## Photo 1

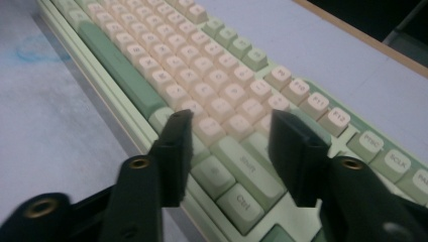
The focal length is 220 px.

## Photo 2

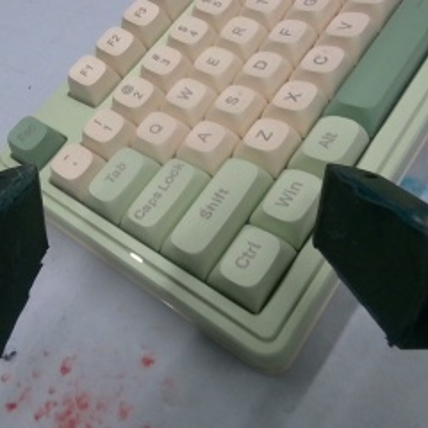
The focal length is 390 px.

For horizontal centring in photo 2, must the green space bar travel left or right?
Left.
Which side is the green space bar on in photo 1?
Left.
